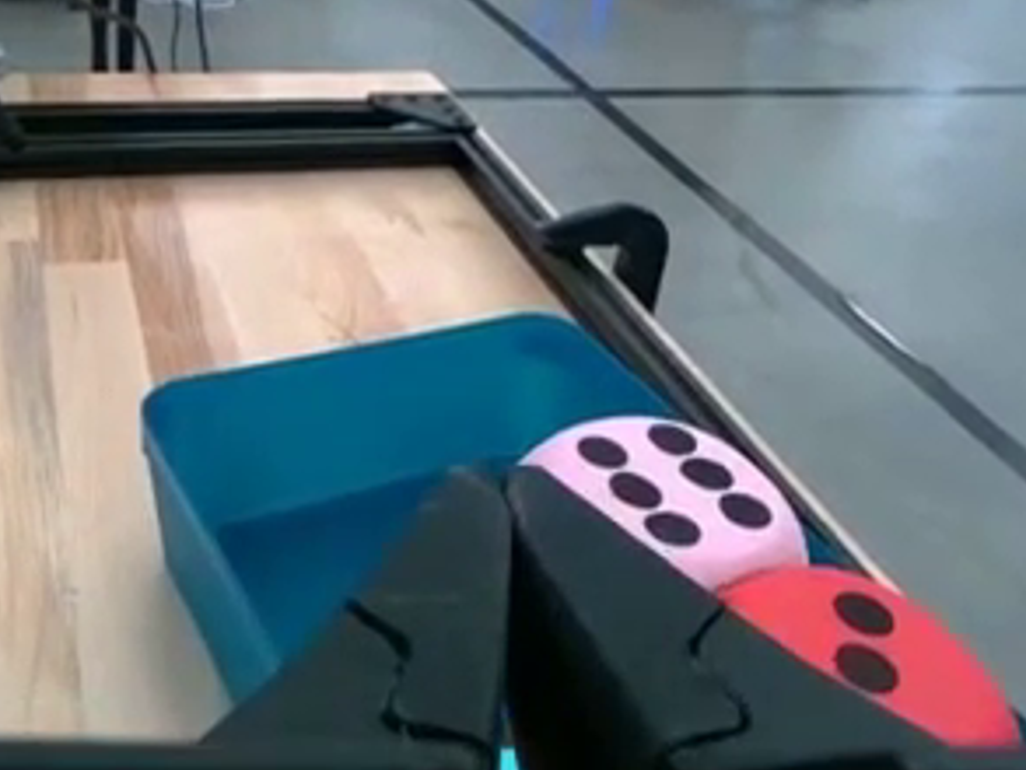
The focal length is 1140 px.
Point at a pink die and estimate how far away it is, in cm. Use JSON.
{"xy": [649, 470], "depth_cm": 36.8}
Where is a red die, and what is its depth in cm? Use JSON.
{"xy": [835, 621], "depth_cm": 31.8}
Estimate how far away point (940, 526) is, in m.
1.816
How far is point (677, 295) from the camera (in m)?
2.360
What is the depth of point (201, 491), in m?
0.431
